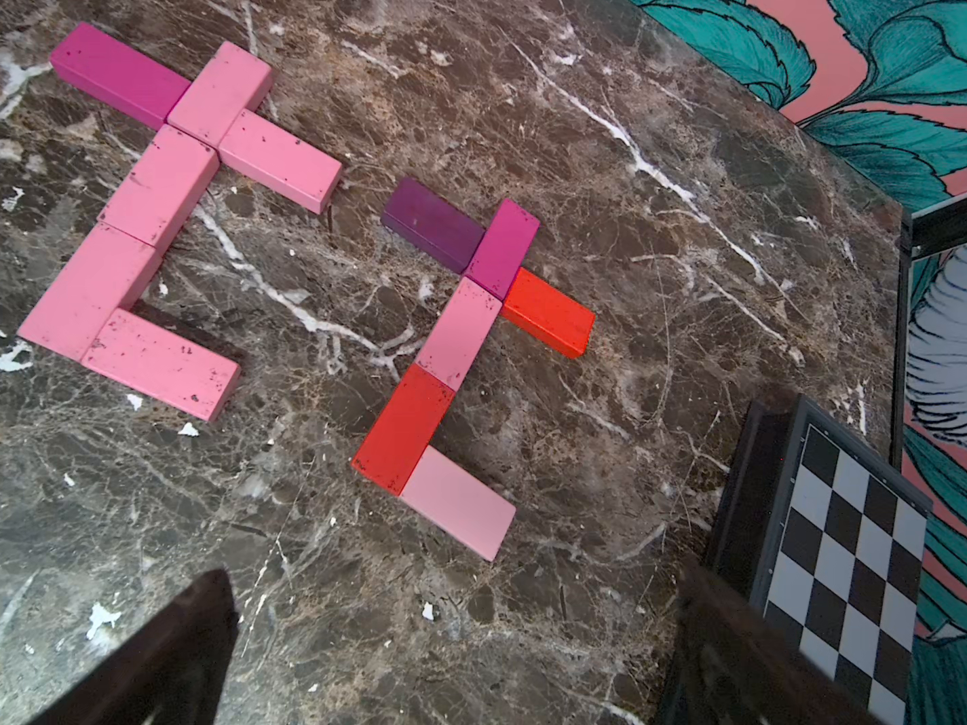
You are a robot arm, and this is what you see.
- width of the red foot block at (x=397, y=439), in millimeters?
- 29 mm
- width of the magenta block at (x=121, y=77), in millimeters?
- 32 mm
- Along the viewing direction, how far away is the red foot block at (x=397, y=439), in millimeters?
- 244 mm
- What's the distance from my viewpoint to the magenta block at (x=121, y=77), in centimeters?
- 24.4 cm
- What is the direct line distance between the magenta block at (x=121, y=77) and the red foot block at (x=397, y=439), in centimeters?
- 23.3 cm
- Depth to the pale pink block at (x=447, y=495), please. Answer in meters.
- 0.244 m
